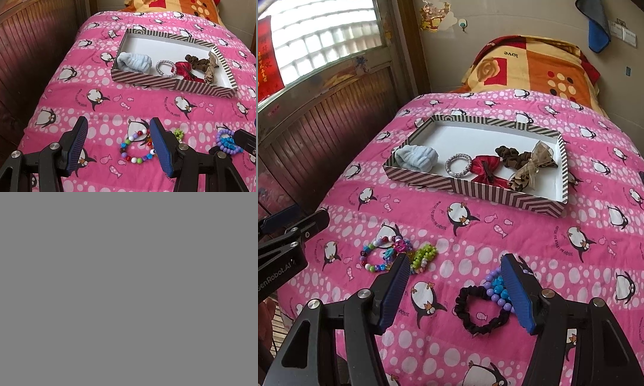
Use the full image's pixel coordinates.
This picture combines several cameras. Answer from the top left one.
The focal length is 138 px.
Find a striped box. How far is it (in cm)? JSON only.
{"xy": [143, 80], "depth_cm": 29.9}
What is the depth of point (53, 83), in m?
0.323
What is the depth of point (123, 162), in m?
0.201
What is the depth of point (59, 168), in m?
0.062
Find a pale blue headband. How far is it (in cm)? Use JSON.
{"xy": [134, 61], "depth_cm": 31.7}
